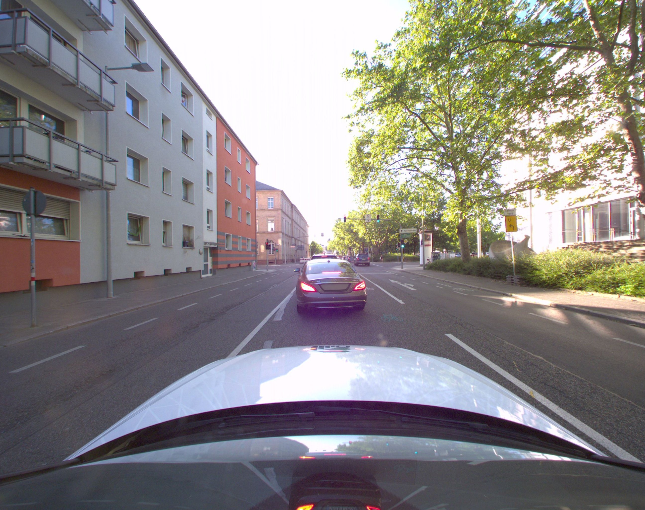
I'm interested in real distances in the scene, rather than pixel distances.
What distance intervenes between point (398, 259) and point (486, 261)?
32.7 metres

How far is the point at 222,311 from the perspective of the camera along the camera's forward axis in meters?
7.17

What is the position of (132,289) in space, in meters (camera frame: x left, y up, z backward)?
(8.54, -1.58, -10.60)

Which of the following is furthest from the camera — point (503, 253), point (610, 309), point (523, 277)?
point (503, 253)

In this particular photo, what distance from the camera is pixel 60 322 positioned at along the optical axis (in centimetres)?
596

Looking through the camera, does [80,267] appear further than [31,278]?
Yes

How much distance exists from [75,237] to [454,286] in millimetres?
15525

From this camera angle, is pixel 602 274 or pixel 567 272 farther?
pixel 567 272

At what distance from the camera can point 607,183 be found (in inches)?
332

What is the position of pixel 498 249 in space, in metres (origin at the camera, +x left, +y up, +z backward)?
(-10.11, 0.21, -14.24)

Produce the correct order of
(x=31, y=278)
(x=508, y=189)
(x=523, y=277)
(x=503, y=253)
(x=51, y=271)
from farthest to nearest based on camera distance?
1. (x=508, y=189)
2. (x=503, y=253)
3. (x=523, y=277)
4. (x=51, y=271)
5. (x=31, y=278)

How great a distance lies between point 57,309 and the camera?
23.9 feet

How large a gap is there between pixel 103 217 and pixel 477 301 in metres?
13.7

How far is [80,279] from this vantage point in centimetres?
819

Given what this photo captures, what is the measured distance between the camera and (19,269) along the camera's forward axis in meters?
6.62

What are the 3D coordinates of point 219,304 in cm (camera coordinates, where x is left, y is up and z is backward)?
(366, -170, -820)

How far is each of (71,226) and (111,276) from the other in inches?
81.1

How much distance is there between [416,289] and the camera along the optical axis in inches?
424

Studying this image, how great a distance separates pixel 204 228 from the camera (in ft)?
54.2

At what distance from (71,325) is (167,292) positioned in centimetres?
494

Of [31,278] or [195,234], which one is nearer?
[31,278]

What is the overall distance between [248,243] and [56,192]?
1837 cm

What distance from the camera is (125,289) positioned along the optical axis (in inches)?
403
